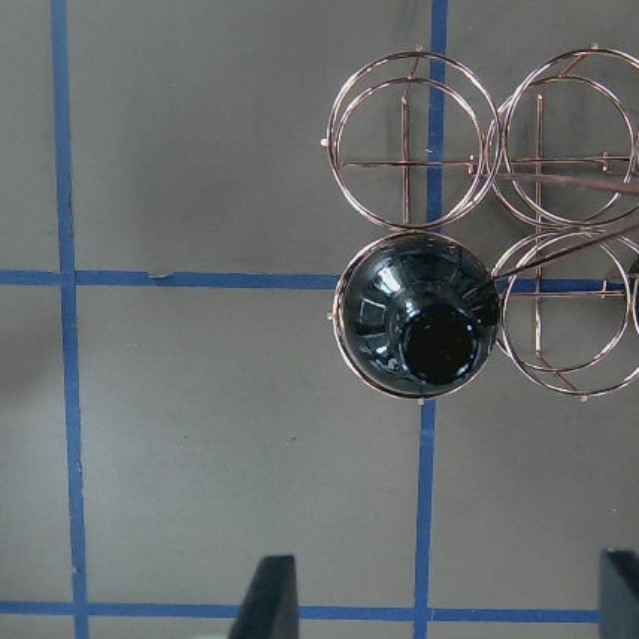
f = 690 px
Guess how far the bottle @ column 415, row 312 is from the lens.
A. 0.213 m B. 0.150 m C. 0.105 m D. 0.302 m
A
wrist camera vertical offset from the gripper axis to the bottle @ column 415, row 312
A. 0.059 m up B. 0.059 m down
A
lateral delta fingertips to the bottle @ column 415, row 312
0.006 m left
